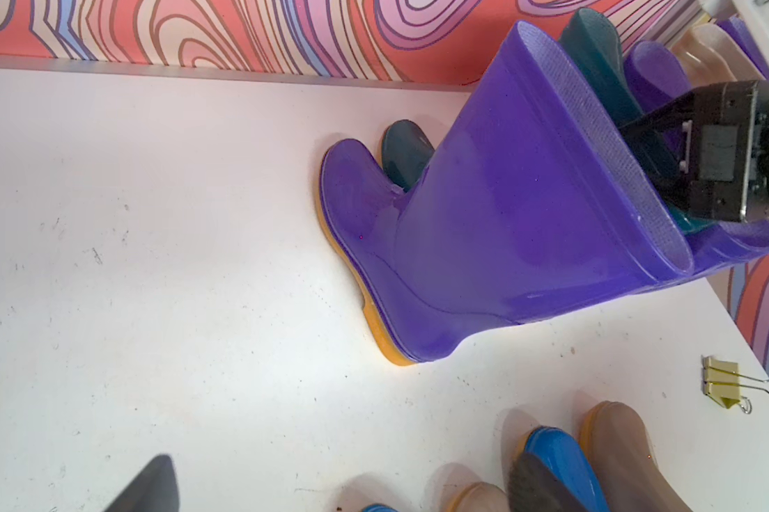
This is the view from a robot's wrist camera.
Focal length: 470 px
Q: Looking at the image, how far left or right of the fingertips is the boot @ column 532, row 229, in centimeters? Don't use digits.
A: right: twelve centimetres
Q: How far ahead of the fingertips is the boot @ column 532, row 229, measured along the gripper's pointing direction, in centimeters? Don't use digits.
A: nineteen centimetres
